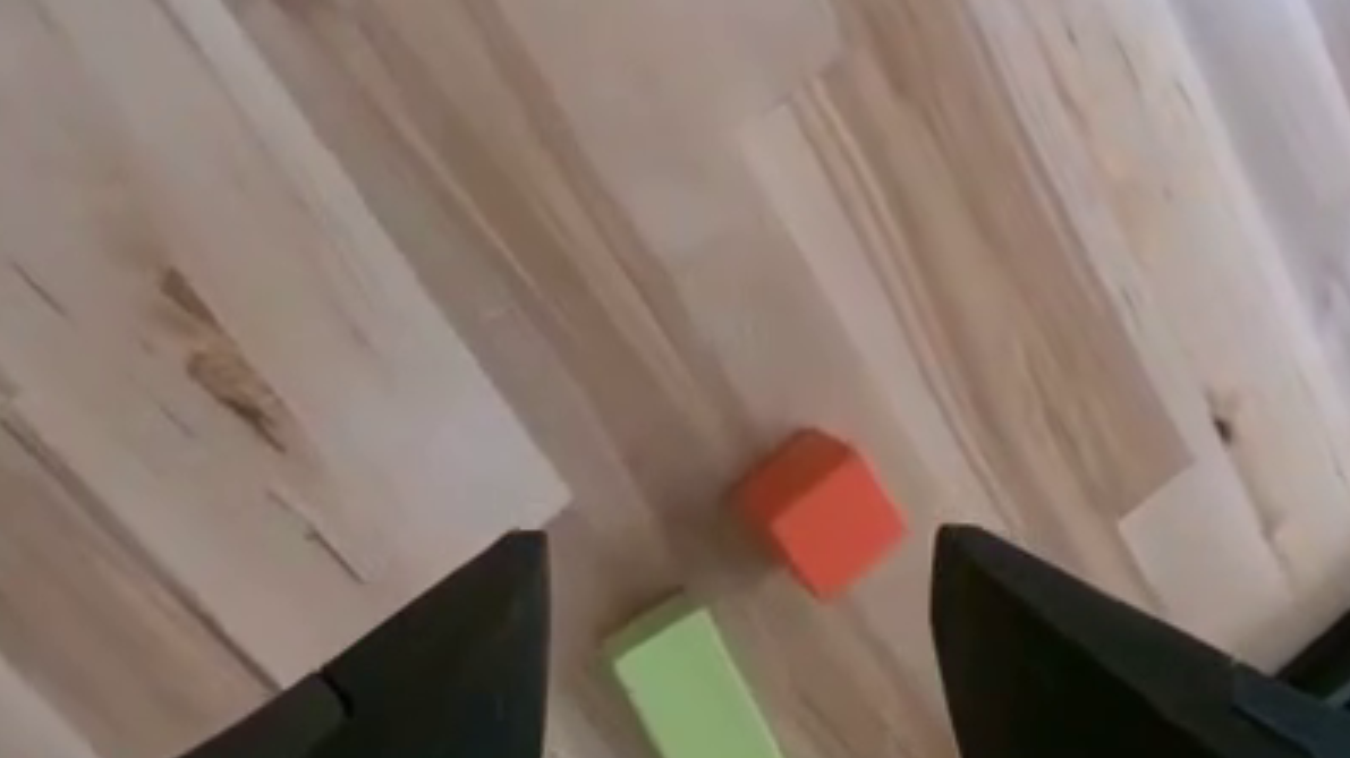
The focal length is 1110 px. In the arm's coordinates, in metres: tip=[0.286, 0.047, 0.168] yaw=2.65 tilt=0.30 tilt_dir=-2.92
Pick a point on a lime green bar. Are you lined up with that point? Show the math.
Lime green bar: pixel (671, 657)
Going straight down, the gripper lands at: (531, 345)
Error right in the image ≈ 0.035 m
Error up in the image ≈ -0.084 m
Image right, in the arm's axes = (cos(yaw), sin(yaw)) = (cos(2.65), sin(2.65)) = (-0.882, 0.472)
Image up, in the arm's axes = (-sin(yaw), cos(yaw)) = (-0.472, -0.882)
Move = error right · image right + error up · image up = 0.035 · (-0.882, 0.472) + (-0.084) · (-0.472, -0.882) = (0.009, 0.091) m
New position = tip + move = (0.286, 0.047) + (0.009, 0.091) = (0.295, 0.138) m
Length of the move = √(0.009² + 0.091²) = 0.091 m
Lined up (within 0.02 m)? 0.091 ≥ 0.02, so no
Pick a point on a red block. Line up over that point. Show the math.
Red block: pixel (814, 504)
Going straight down, the gripper lands at: (531, 345)
Error right in the image ≈ 0.068 m
Error up in the image ≈ -0.040 m
Image right, in the arm's axes = (cos(yaw), sin(yaw)) = (cos(2.65), sin(2.65)) = (-0.882, 0.472)
Image up, in the arm's axes = (-sin(yaw), cos(yaw)) = (-0.472, -0.882)
Move = error right · image right + error up · image up = 0.068 · (-0.882, 0.472) + (-0.040) · (-0.472, -0.882) = (-0.041, 0.067) m
New position = tip + move = (0.286, 0.047) + (-0.041, 0.067) = (0.245, 0.114) m
Length of the move = √((-0.041)² + 0.067²) = 0.079 m
Lined up already (within 0.02 m)? 0.079 ≥ 0.02, so no
